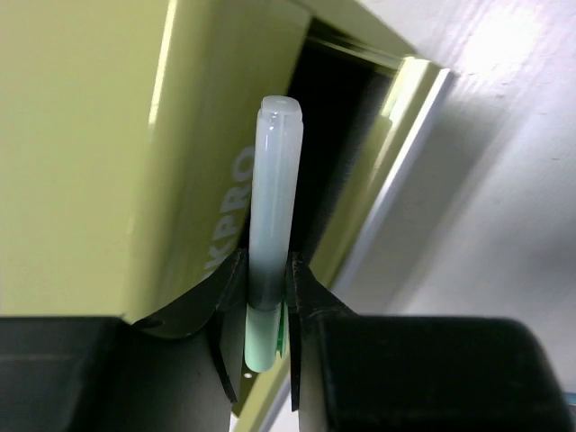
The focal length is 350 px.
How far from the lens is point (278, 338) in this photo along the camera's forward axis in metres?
0.144

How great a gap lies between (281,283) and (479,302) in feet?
0.672

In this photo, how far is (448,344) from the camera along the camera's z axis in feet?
0.106

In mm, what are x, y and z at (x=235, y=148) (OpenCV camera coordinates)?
(-20, -31, 152)

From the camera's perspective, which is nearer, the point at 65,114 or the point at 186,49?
the point at 186,49

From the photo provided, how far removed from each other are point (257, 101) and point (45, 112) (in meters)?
0.093

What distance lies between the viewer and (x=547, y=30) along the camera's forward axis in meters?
0.215

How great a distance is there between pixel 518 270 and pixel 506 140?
0.091m

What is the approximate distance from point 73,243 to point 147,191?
60mm

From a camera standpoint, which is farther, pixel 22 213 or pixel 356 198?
pixel 22 213

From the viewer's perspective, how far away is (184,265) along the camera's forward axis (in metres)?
0.165

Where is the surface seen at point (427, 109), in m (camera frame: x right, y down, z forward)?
(0.057, -0.043, 0.137)

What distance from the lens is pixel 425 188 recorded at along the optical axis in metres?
0.272

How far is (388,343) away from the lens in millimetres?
32

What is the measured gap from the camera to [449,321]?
3.4 cm

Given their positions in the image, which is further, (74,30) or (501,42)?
(501,42)

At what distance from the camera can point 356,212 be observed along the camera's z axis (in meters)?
0.155
